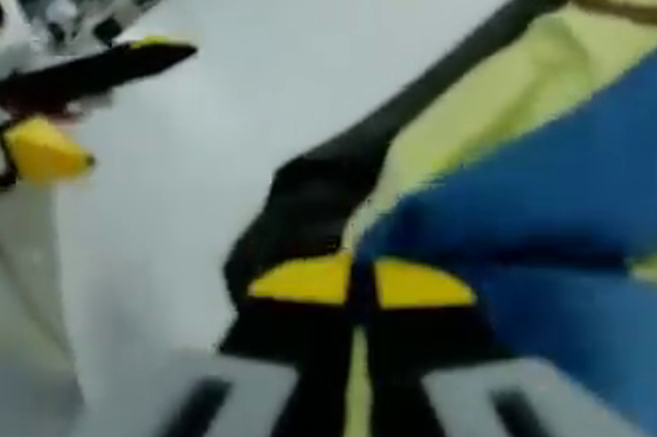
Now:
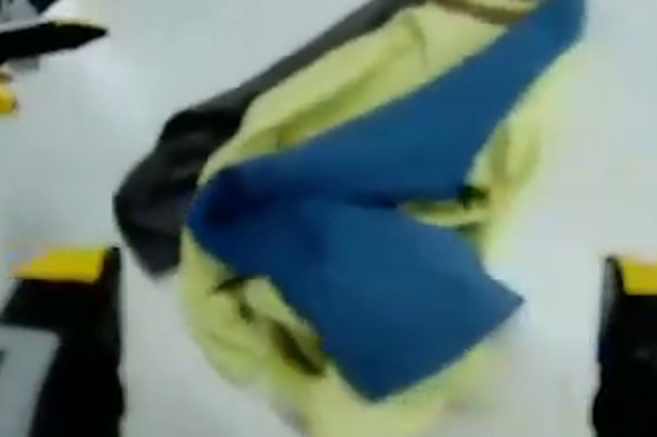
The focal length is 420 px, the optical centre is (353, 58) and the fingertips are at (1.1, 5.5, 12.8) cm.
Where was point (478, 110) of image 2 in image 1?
out of view
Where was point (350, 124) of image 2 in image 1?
[526, 164]
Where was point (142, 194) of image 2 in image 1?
[259, 262]
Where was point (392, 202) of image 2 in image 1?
[618, 261]
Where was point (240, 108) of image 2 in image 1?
[374, 151]
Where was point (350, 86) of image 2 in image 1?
[505, 117]
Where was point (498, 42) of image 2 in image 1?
out of view
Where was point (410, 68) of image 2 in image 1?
[571, 88]
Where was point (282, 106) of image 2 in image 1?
[430, 146]
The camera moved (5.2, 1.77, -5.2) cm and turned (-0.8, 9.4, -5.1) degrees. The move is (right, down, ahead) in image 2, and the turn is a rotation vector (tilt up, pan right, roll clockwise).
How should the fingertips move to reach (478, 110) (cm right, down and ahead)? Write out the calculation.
Same point in image 1: out of view, so can't triangulate
Estimated depth: about 21.3 cm
Right of the camera: about 6.6 cm
Down from the camera: about 2.8 cm
From the fingertips = (right, down, depth) - fingertips = (6.6, 2.8, 21.3) - (1.1, 5.5, 12.8) = (5.5, -2.7, 8.5) cm
Between the fingers? no
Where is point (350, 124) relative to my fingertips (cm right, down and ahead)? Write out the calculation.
Same point in image 1: (526, 164)
Lens distortion: too large to triangulate
Estimated depth: about 22.4 cm
Right of the camera = (x - centre x) * depth / focal length = (350 - 353) * 22.4 / 420 = -0.2 cm
Down from the camera = (y - centre y) * depth / focal length = (124 - 58) * 22.4 / 420 = 3.5 cm
From the fingertips = (right, down, depth) - fingertips = (-0.2, 3.5, 22.4) - (1.1, 5.5, 12.8) = (-1.3, -2.0, 9.6) cm
Between the fingers? no
